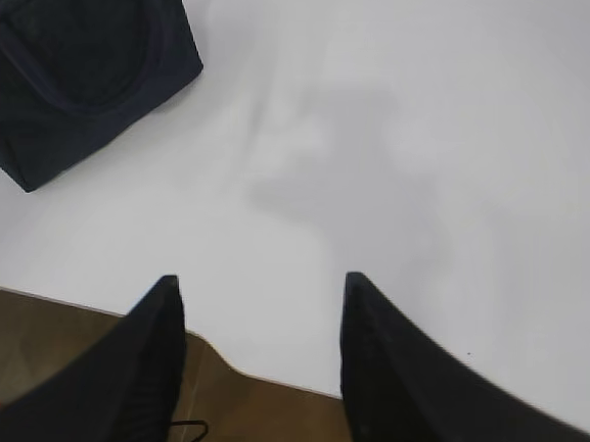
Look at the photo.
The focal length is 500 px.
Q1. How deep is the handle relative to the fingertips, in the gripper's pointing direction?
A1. Roughly 29 cm

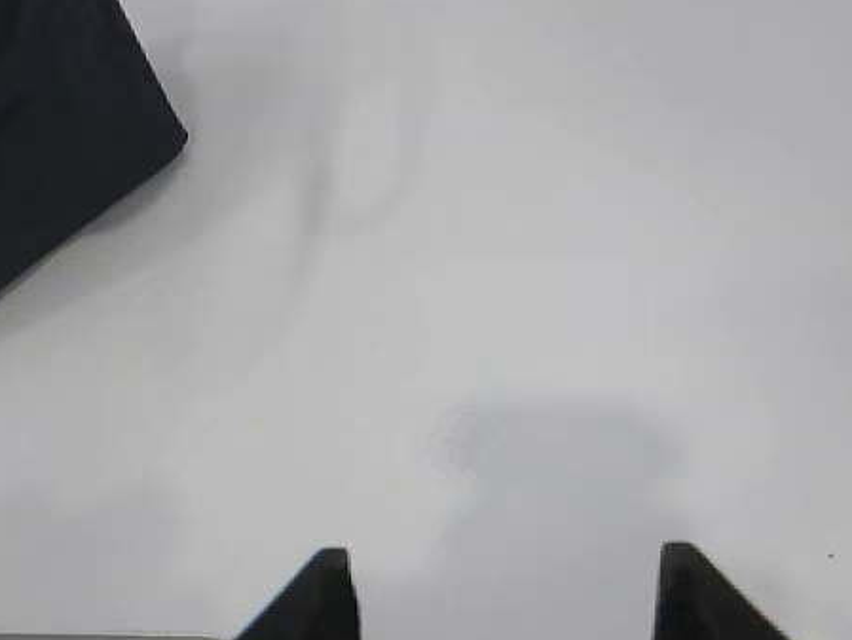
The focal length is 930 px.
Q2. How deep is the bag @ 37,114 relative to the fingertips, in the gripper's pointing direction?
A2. Roughly 34 cm

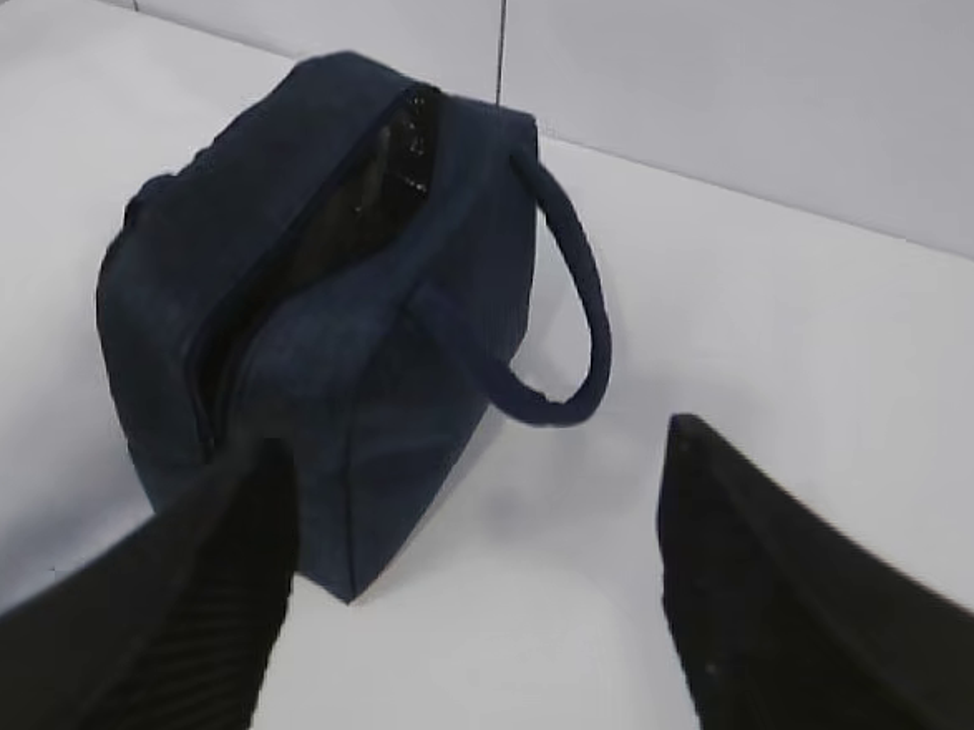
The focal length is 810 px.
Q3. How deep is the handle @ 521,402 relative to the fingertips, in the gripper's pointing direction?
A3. Roughly 18 cm

